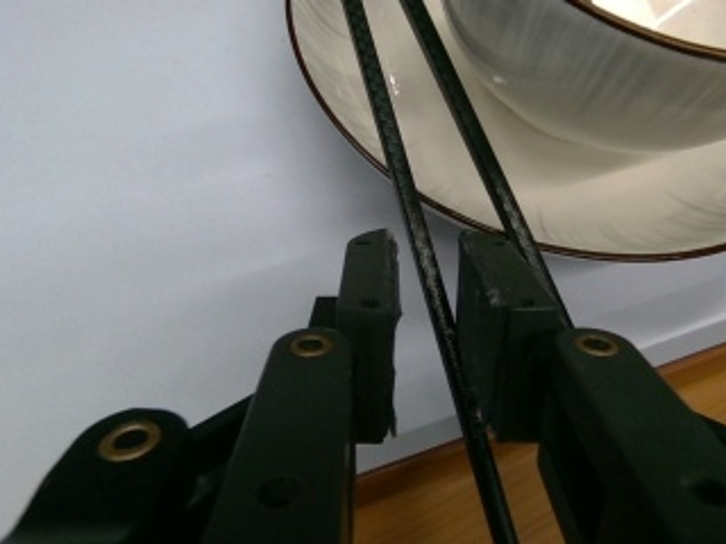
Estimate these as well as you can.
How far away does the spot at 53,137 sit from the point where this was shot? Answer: The range from the camera to the spot at 53,137 is 16 centimetres.
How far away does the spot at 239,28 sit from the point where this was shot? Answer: The range from the camera to the spot at 239,28 is 18 centimetres.
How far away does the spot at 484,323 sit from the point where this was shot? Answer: The range from the camera to the spot at 484,323 is 8 centimetres.
